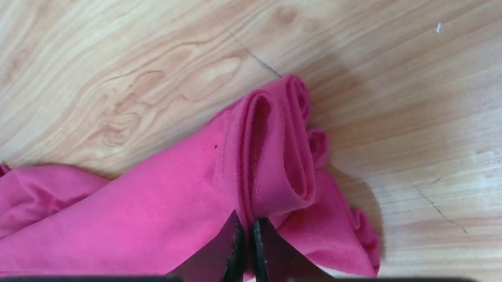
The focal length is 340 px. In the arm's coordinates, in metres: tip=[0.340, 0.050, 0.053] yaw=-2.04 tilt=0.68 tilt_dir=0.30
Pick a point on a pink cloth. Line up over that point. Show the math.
Pink cloth: at (54, 219)
Going straight down, the gripper lands at: (286, 185)
Offset right in the picture ≈ -0.178 m
Offset up in the picture ≈ -0.056 m
Picture right, in the arm's axes = (cos(yaw), sin(yaw)) = (cos(-2.04), sin(-2.04)) = (-0.452, -0.892)
Picture up, in the arm's axes = (-sin(yaw), cos(yaw)) = (0.892, -0.452)
Move = offset right × picture right + offset up × picture up = -0.178 × (-0.452, -0.892) + (-0.056) × (0.892, -0.452) = (0.031, 0.184) m
Goal = tip + move = (0.340, 0.050) + (0.031, 0.184) = (0.371, 0.234) m
Length of the move = √(0.031² + 0.184²) = 0.187 m
Already lined up (within 0.02 m)? 0.187 ≥ 0.02, so no
